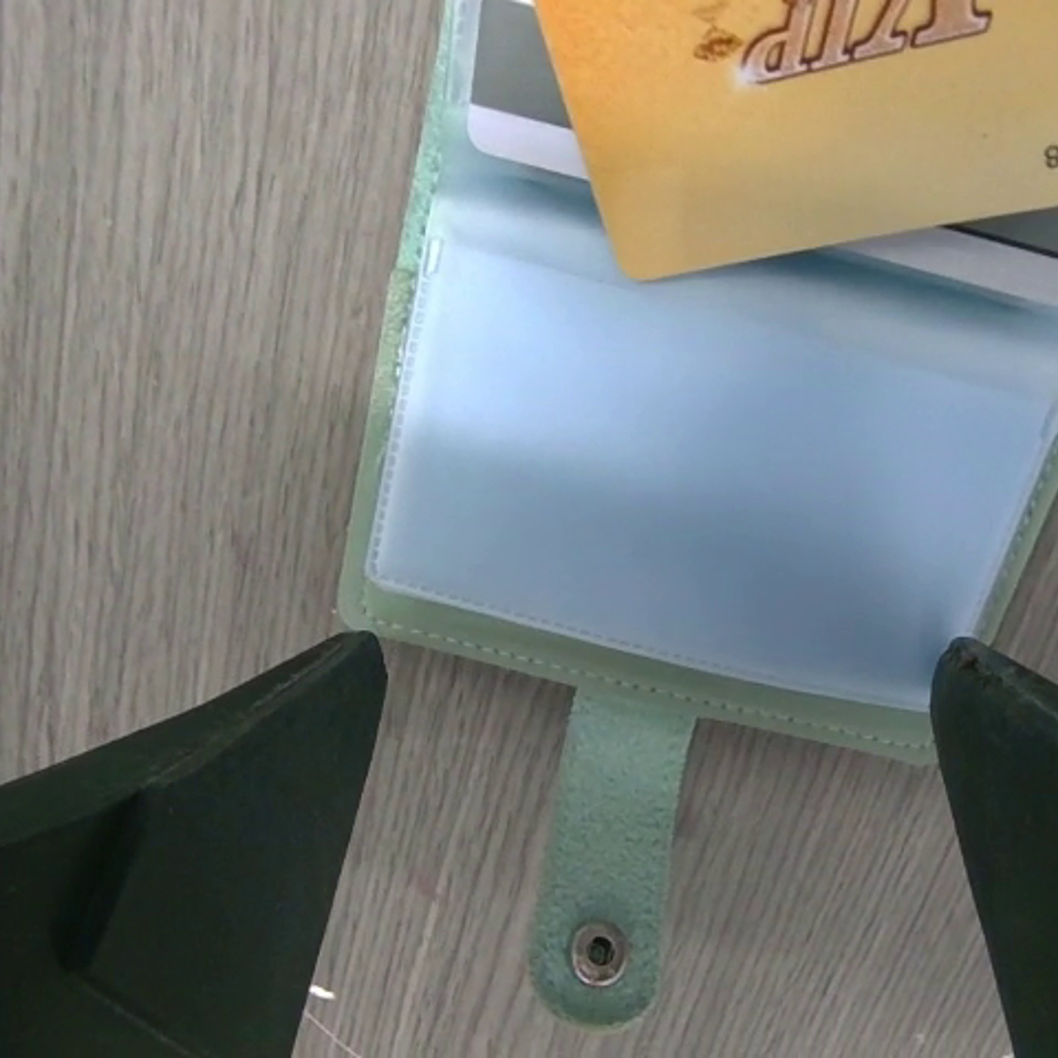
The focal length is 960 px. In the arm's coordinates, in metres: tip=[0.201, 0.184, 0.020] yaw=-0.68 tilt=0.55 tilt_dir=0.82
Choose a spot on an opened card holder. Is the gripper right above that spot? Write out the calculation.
Opened card holder: at (715, 508)
Where the gripper would land: (648, 656)
Gap right in the image ≈ 0.009 m
Gap up in the image ≈ 0.025 m
Image right, in the arm's axes = (cos(yaw), sin(yaw)) = (cos(-0.68), sin(-0.68)) = (0.778, -0.629)
Image up, in the arm's axes = (-sin(yaw), cos(yaw)) = (0.629, 0.778)
Move = gap right × image right + gap up × image up = 0.009 × (0.778, -0.629) + 0.025 × (0.629, 0.778) = (0.023, 0.014) m
New position = tip + move = (0.201, 0.184) + (0.023, 0.014) = (0.224, 0.198) m
Distance to move = √(0.023² + 0.014²) = 0.027 m
Lined up (within 0.02 m)? 0.027 ≥ 0.02, so no
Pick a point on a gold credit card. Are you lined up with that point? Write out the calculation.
Gold credit card: at (935, 111)
Where the gripper would land: (648, 656)
Gap right in the image ≈ 0.034 m
Gap up in the image ≈ 0.076 m
Image right, in the arm's axes = (cos(yaw), sin(yaw)) = (cos(-0.68), sin(-0.68)) = (0.778, -0.629)
Image up, in the arm's axes = (-sin(yaw), cos(yaw)) = (0.629, 0.778)
Move = gap right × image right + gap up × image up = 0.034 × (0.778, -0.629) + 0.076 × (0.629, 0.778) = (0.074, 0.038) m
New position = tip + move = (0.201, 0.184) + (0.074, 0.038) = (0.275, 0.222) m
Distance to move = √(0.074² + 0.038²) = 0.083 m
Lined up (within 0.02 m)? 0.083 ≥ 0.02, so no
